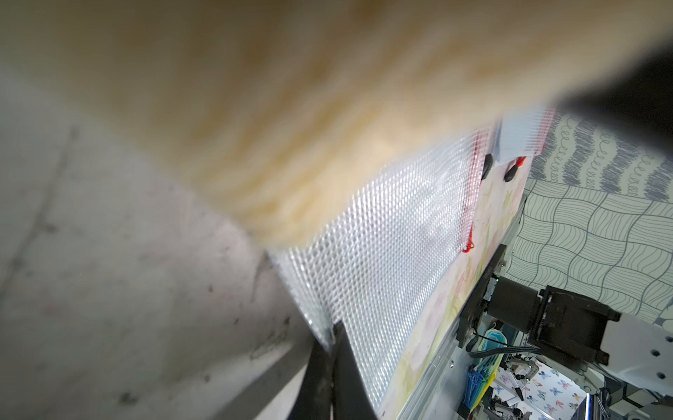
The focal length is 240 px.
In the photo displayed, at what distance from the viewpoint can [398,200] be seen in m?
0.106

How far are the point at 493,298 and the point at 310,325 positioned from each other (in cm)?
38.6

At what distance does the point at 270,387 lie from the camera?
80 mm

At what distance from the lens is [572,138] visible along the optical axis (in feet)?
1.519

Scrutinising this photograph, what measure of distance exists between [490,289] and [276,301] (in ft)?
1.357

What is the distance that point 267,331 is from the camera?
0.238ft

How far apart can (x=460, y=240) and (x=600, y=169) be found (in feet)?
1.613

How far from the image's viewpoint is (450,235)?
17.0cm

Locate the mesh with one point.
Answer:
(381, 254)

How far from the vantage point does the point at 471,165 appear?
0.159 meters

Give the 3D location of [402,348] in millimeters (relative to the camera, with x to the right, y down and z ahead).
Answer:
(48, 92, 161)

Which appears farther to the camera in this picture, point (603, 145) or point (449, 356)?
point (603, 145)

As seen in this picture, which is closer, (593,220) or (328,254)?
(328,254)

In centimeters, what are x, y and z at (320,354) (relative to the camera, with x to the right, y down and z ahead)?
(-0.4, 4.5, 7.6)

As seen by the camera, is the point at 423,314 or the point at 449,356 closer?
the point at 423,314

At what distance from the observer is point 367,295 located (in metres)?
0.110

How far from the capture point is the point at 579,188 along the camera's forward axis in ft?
1.574

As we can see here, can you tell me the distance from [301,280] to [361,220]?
0.104 ft
